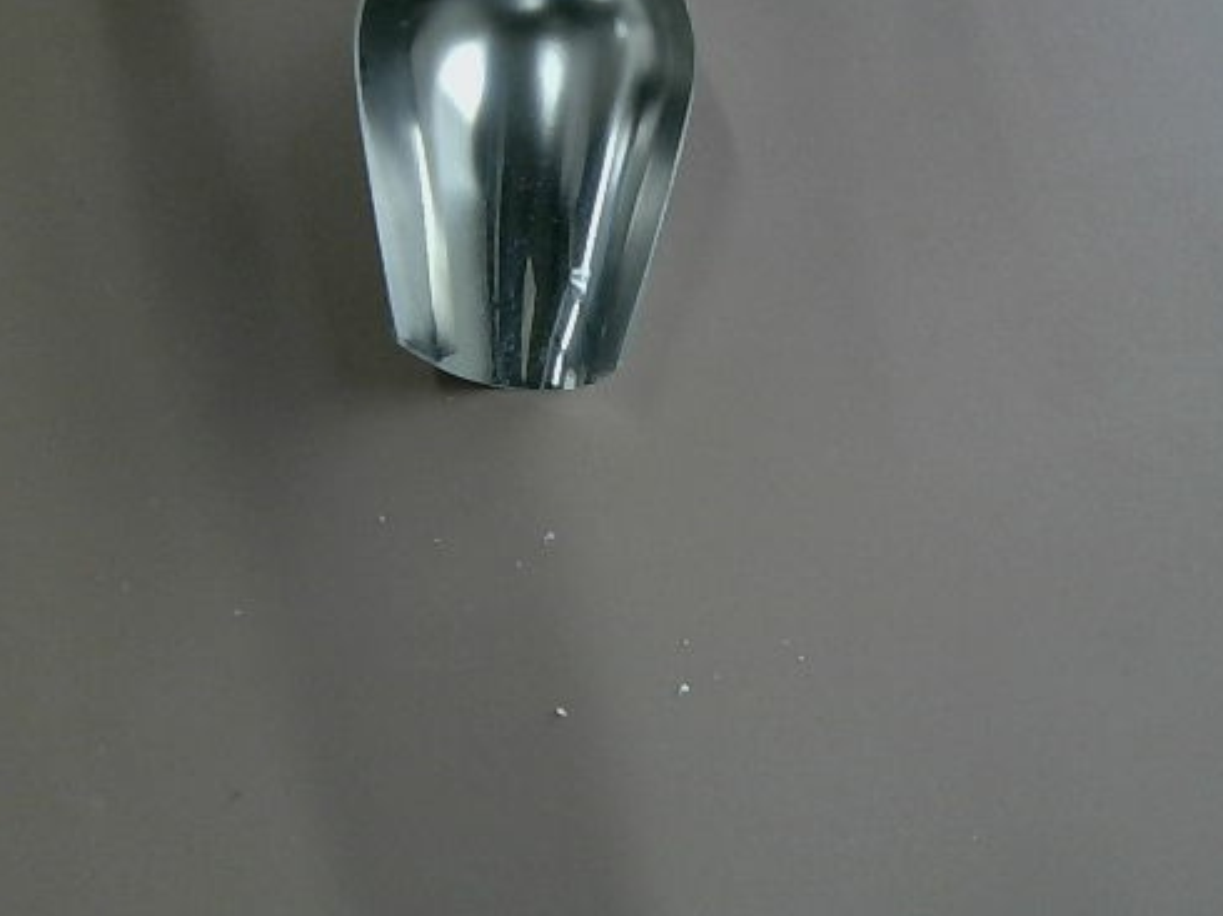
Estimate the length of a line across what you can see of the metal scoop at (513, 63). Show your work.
Real span ~ 9.6 cm
Opposite edges: (358, 63), (692, 63)
Span in pixels = 692 - 358 = 334 px
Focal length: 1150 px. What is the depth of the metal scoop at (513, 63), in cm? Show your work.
Distance = focal length * real span / span in pixels = 1150 * 9.6 / 334 = 33.1 cm
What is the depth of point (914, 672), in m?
0.37
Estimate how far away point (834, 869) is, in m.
0.37
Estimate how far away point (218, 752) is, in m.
0.37
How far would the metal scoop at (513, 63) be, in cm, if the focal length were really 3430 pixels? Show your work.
Distance = focal length * real span / span in pixels = 3430 * 9.6 / 334 = 98.6 cm
